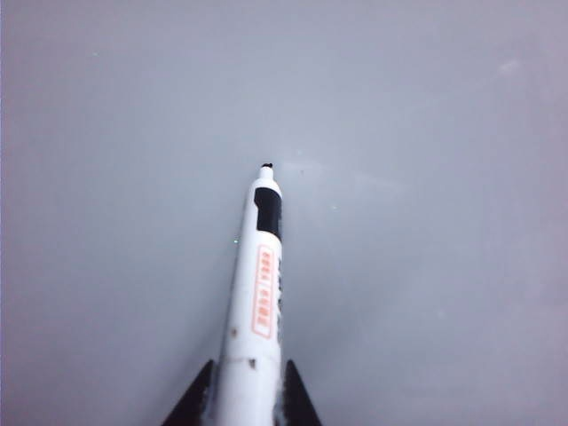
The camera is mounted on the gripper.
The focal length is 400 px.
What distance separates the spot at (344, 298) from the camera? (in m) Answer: 0.17
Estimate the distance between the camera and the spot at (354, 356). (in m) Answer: 0.17
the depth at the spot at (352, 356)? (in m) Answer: 0.17
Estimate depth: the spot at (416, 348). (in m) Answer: 0.17
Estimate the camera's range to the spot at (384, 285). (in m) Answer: 0.17
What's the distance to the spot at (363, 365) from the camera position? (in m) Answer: 0.17
